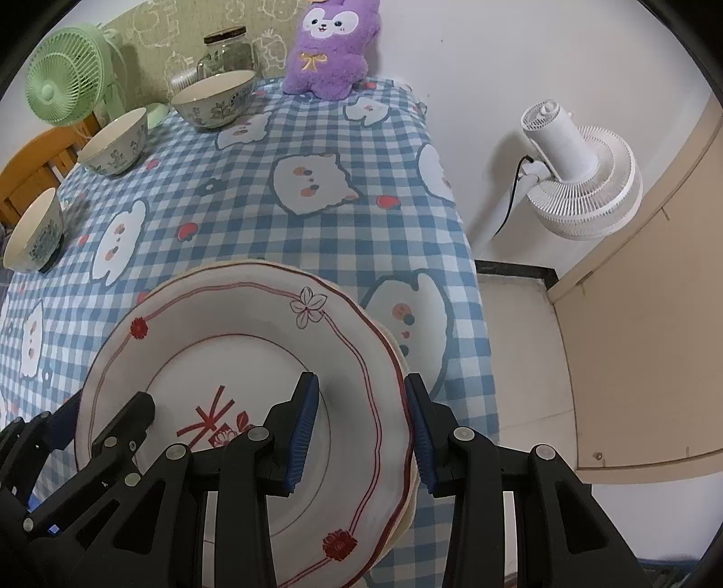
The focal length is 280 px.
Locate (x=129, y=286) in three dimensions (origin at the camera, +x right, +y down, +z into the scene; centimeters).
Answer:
(-21.3, -2.3, 19.2)

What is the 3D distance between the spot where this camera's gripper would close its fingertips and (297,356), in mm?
36

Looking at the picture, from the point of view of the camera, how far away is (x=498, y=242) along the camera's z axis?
0.916 meters

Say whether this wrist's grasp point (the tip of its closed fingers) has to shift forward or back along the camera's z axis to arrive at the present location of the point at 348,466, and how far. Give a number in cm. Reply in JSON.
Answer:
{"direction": "back", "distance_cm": 2.2}

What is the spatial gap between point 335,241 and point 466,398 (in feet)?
0.516

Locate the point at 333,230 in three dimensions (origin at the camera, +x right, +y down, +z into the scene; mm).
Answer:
(-22, -68, 228)

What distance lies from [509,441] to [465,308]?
36.61 inches

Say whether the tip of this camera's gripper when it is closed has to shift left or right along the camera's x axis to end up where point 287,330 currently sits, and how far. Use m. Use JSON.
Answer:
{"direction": "left", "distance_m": 0.037}

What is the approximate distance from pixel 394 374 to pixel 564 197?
529mm

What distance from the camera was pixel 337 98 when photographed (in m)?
0.338

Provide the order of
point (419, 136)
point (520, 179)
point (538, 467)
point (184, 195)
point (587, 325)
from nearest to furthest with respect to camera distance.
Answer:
point (538, 467) → point (184, 195) → point (419, 136) → point (520, 179) → point (587, 325)

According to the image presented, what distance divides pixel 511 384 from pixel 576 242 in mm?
637

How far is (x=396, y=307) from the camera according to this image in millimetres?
202

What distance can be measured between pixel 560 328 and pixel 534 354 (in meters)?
0.218

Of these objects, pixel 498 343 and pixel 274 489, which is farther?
pixel 498 343

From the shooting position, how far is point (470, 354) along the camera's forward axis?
192mm

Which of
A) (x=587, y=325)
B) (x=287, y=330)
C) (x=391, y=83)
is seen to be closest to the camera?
(x=287, y=330)

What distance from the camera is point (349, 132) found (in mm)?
301

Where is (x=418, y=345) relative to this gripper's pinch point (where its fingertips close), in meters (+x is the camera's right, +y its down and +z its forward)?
(0.040, -0.012, 0.062)

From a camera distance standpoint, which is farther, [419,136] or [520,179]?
[520,179]

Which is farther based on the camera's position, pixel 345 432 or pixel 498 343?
pixel 498 343

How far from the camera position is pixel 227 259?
20.8 centimetres

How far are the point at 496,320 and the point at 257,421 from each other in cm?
109.7

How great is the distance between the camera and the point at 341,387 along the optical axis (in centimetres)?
12.1

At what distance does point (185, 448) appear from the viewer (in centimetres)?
6.8

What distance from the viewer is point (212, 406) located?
126mm

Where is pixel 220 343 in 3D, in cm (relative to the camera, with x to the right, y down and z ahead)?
(-7.9, 1.8, 14.3)
